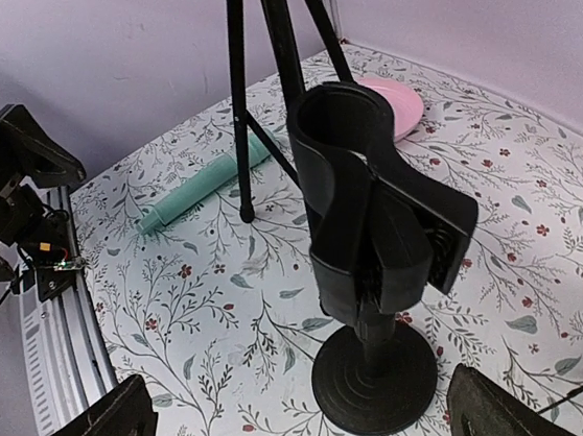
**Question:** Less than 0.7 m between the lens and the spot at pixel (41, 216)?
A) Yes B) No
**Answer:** A) Yes

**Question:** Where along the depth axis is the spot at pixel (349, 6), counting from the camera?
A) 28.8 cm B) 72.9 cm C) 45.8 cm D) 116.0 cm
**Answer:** B) 72.9 cm

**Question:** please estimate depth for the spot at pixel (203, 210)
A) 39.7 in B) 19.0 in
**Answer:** B) 19.0 in

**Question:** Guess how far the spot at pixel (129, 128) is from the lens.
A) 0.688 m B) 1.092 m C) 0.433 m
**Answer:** A) 0.688 m

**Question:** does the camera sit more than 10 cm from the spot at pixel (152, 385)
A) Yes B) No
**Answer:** A) Yes

